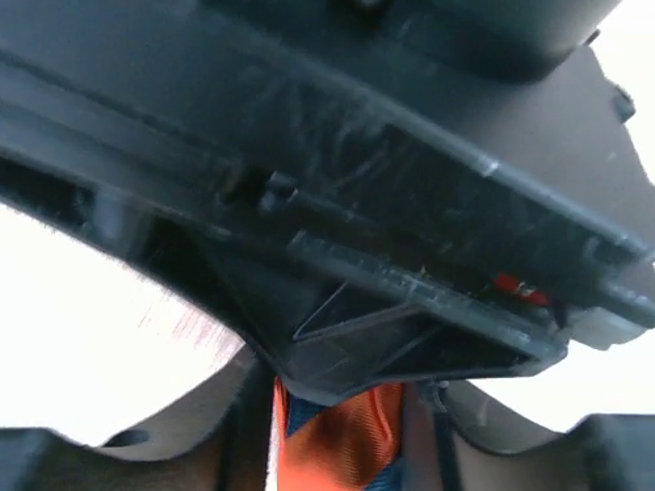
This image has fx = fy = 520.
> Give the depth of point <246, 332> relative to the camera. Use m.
0.099m
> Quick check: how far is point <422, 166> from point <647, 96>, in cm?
13.3cm
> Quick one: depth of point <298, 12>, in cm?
3.9cm
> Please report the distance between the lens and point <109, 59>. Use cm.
3.7cm
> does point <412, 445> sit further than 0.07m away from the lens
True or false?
True
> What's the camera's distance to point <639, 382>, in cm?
14.8cm
